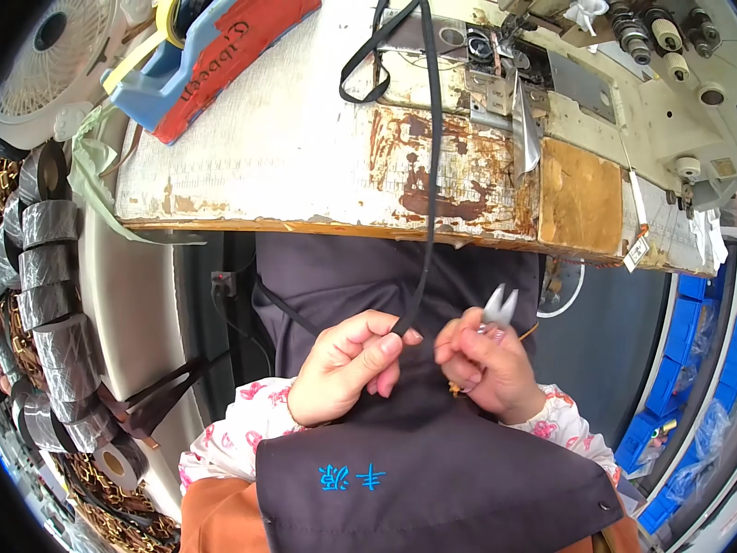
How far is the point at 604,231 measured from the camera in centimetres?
21.2

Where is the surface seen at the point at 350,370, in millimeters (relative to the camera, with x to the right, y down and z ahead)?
(-13, 65, 187)

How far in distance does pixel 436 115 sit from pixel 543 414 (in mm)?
281

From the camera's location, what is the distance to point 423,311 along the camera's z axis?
358mm

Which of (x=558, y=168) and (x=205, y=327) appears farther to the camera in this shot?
(x=205, y=327)

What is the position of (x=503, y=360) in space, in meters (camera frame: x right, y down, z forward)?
(0.100, 0.064, 0.190)

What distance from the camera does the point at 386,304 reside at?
1.172ft

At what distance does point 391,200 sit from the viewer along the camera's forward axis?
0.212 m

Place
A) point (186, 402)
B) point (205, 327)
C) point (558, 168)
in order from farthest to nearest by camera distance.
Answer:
point (205, 327), point (186, 402), point (558, 168)

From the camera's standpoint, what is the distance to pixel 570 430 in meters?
0.204

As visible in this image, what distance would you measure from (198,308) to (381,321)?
3.341 feet

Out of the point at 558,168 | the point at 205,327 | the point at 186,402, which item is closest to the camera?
the point at 558,168

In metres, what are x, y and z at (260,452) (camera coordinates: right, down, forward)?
(-0.071, 0.111, 0.145)

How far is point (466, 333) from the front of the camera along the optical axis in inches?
7.65

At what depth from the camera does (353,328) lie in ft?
0.652

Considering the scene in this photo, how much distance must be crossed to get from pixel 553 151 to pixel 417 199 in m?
0.142

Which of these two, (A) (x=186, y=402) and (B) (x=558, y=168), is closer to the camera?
(B) (x=558, y=168)

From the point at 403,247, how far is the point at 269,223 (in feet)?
0.784

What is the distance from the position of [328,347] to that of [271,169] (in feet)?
0.476

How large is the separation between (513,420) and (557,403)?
0.047 meters

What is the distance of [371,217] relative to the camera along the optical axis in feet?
0.701

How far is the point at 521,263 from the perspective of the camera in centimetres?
38.2
